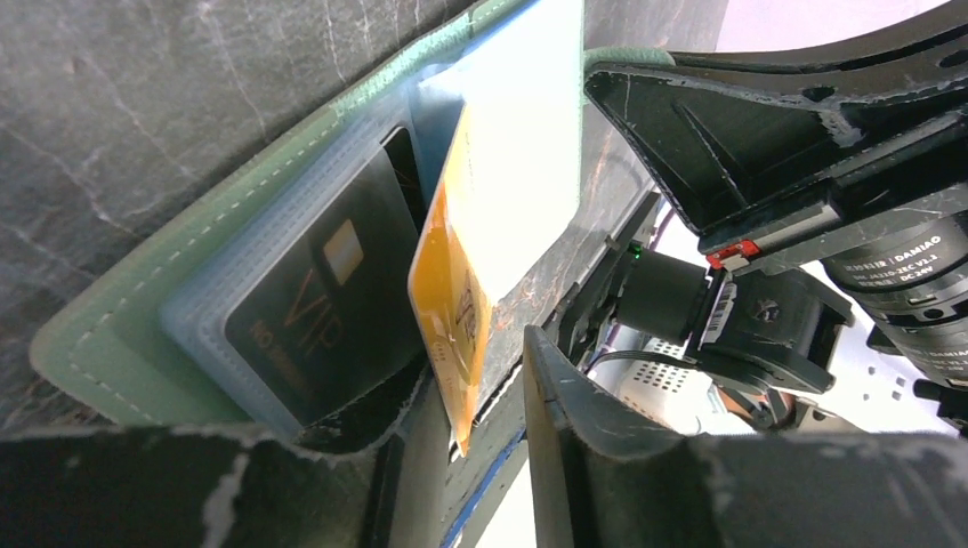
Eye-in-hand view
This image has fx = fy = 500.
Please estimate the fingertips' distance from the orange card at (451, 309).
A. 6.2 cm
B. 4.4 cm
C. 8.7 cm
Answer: B.
